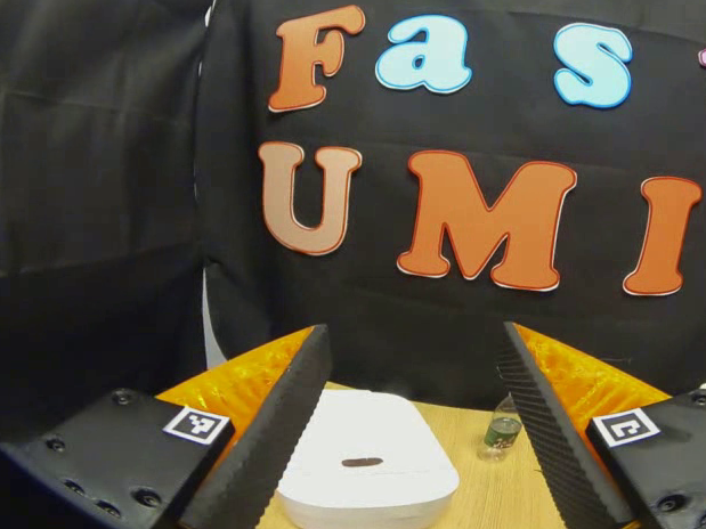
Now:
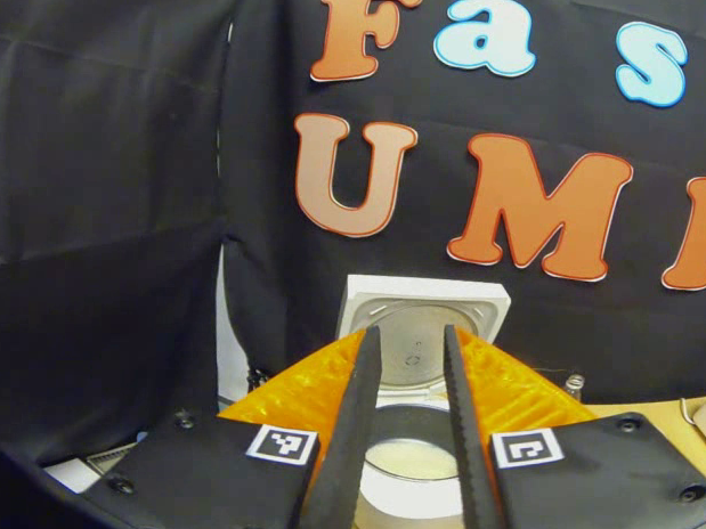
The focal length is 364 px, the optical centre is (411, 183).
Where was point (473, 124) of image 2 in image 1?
[416, 142]
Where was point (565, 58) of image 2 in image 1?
[501, 69]
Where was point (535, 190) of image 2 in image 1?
[476, 203]
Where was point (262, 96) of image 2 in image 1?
[232, 127]
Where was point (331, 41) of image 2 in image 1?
[285, 73]
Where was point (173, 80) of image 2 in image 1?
[148, 117]
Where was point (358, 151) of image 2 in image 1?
[312, 175]
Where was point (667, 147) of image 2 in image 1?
[615, 149]
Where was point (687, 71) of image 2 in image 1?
[632, 68]
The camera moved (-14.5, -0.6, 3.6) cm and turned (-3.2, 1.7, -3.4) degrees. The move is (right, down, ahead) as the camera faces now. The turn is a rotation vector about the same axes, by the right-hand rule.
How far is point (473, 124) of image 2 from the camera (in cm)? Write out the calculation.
Same point in image 1: (416, 142)
Lens distortion: too large to triangulate
Depth ≈ 77.0 cm
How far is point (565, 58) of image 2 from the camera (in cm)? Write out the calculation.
Same point in image 1: (501, 69)
Lens distortion: too large to triangulate
Depth ≈ 71.6 cm
